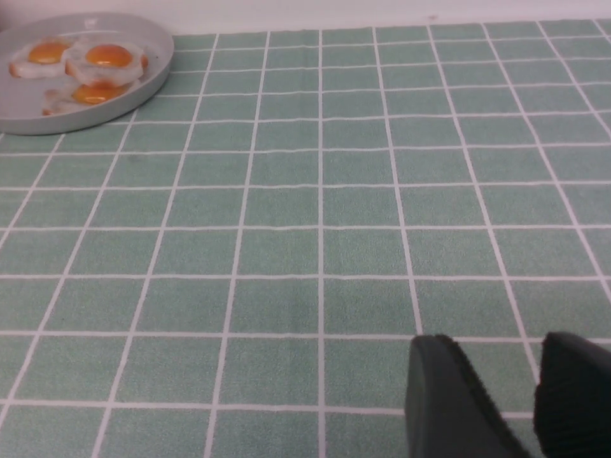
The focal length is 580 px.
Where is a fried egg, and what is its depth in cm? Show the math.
Position in the image: (104, 62)
Edges: (64, 62), (147, 62)
Span in the image = 147 - 64 = 83 px
Actual span ~ 6.8 cm
Distance from the camera = focal length * actual span / span in the image = 580 * 6.8 / 83 = 47.5 cm
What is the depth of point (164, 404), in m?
0.265
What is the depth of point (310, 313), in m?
0.298
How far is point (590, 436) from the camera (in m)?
0.083
